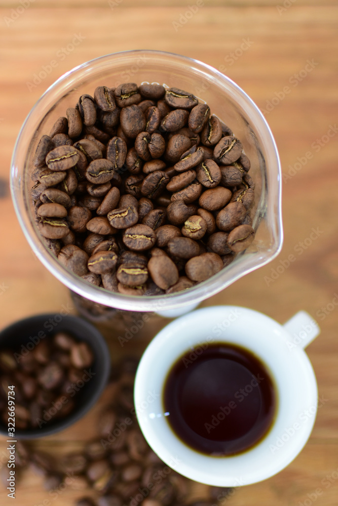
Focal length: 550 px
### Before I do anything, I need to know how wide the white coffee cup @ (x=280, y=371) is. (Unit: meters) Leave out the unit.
0.071

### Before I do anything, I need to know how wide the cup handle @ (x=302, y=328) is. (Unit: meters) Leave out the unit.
0.012

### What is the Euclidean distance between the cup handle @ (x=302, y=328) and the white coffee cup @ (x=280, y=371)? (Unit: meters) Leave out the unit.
0.025

